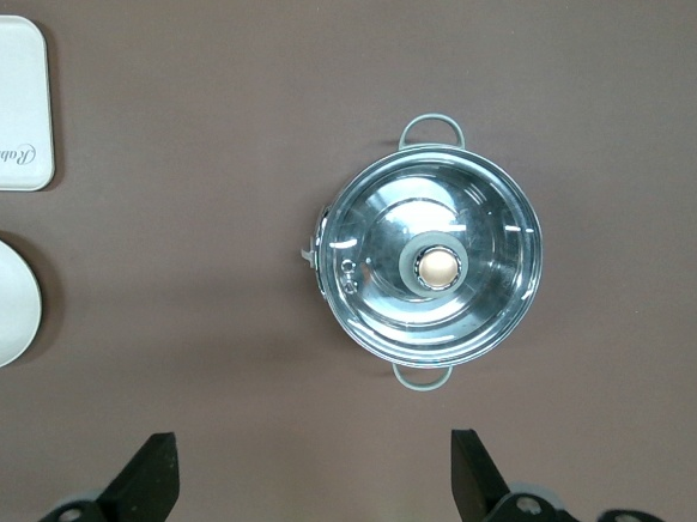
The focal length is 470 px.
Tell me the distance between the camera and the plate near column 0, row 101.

60.9 centimeters

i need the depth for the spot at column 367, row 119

60.5 centimeters

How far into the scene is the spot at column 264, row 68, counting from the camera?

59.9 centimeters

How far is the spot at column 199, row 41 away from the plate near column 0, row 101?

27.8 centimeters

